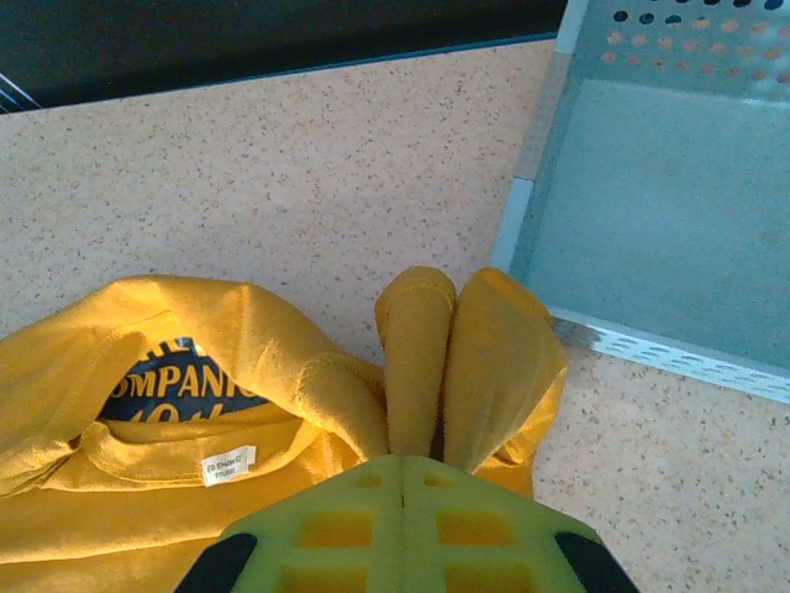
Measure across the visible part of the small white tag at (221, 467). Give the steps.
Physical size ≈ 3.5 cm
Edge pixels: (203, 474), (255, 457)
Apparent size = √((255 − 203)² + (474 − 457)²) = 55 px
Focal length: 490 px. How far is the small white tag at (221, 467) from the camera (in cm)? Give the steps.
Depth = focal length × physical size / apparent size = 490 × 3.5 / 55 = 31.2 cm
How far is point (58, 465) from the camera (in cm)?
31.4
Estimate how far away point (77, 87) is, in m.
0.433
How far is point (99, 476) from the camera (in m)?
0.310
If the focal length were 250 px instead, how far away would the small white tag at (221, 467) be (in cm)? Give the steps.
Depth = focal length × physical size / apparent size = 250 × 3.5 / 55 = 15.9 cm
